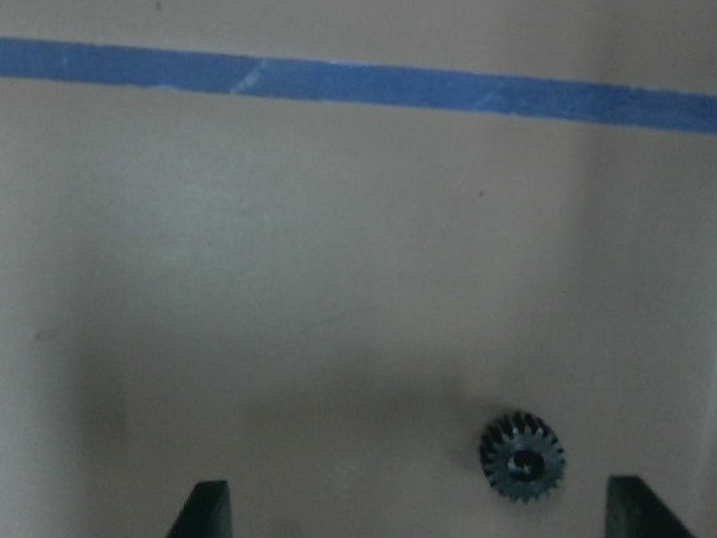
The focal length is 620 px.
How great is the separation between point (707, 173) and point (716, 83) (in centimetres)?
2.3

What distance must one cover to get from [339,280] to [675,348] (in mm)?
93

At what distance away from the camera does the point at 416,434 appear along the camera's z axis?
0.171m

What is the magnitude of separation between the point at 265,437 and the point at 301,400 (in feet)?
0.049

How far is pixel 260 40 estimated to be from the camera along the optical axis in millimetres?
156

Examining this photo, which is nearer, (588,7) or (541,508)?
(588,7)

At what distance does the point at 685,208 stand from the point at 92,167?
155 millimetres

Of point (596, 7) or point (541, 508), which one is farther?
point (541, 508)

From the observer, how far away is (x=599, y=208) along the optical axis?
0.526 feet

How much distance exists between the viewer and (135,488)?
6.88 inches

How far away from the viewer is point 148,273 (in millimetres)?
165

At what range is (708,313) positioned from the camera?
6.46 inches

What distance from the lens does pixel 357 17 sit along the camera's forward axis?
0.508 ft

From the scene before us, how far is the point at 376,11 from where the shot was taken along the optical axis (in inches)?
6.08

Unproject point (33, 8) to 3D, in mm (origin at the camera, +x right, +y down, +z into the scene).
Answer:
(-82, -66, 156)

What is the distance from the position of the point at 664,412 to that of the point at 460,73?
0.107 meters

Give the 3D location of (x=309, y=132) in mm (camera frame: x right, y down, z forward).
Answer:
(-13, -35, 159)

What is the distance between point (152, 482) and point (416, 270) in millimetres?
95

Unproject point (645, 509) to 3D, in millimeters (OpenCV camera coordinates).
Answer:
(59, 50, 126)

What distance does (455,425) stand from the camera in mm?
170
